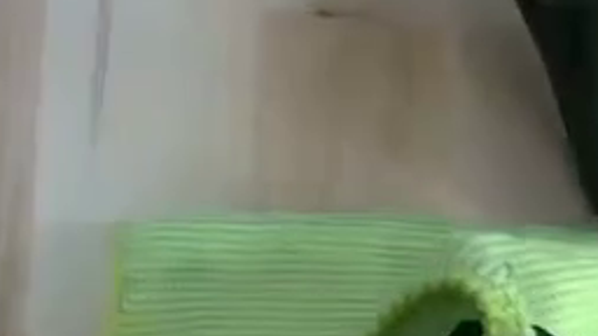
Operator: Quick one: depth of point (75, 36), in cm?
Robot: 17.7 cm
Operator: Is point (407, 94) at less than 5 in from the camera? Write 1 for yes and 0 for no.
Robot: 0
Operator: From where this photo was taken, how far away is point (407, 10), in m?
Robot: 0.187 m
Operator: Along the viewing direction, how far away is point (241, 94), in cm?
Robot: 17.8 cm
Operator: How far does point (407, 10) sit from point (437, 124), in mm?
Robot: 29 mm
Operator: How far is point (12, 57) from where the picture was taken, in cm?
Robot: 17.4 cm
